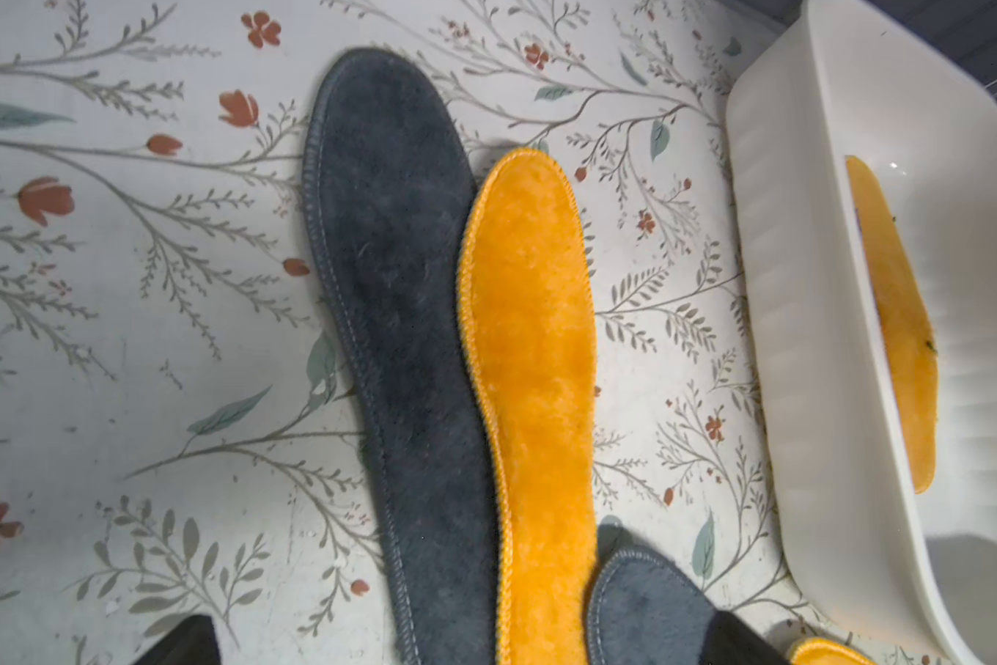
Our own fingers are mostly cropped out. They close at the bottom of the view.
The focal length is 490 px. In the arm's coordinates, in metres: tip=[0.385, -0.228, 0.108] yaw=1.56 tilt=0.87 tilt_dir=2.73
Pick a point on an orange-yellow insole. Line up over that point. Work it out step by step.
Orange-yellow insole: at (523, 278)
Spot straight below the gripper: (349, 590)
Offset right in the image: about 0.068 m
Offset up in the image: about 0.120 m
Image right, in the arm's axes = (cos(yaw), sin(yaw)) = (cos(1.56), sin(1.56)) = (0.011, 1.000)
Image up, in the arm's axes = (-sin(yaw), cos(yaw)) = (-1.000, 0.011)
Move = offset right * image right + offset up * image up = 0.068 * (0.011, 1.000) + 0.120 * (-1.000, 0.011) = (-0.119, 0.069) m
New position = tip + move = (0.385, -0.228) + (-0.119, 0.069) = (0.266, -0.159) m
Distance to move = sqrt((-0.119)^2 + 0.069^2) = 0.138 m
Lined up before the move (within 0.02 m)? 0.138 >= 0.02, so no
